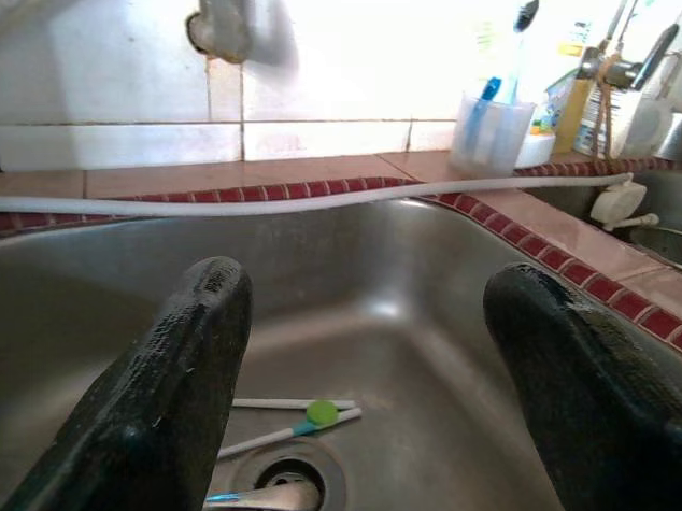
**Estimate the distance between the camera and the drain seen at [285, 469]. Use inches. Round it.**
roughly 13 in

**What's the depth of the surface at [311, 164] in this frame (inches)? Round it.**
roughly 17 in

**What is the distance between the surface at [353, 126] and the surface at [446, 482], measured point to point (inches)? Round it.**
roughly 13 in

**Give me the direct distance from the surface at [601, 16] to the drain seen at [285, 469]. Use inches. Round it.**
roughly 24 in

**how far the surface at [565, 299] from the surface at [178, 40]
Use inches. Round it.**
roughly 14 in

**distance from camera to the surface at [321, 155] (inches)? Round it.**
roughly 18 in

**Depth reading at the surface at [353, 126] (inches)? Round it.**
roughly 18 in

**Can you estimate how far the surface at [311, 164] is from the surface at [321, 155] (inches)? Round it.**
roughly 1 in

